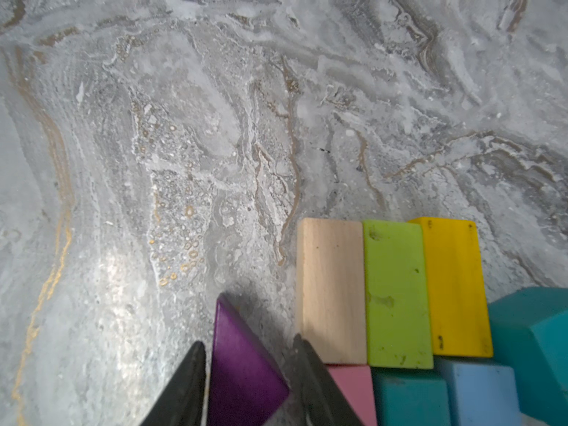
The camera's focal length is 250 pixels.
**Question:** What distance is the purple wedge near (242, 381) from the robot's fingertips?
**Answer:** roughly 12 mm

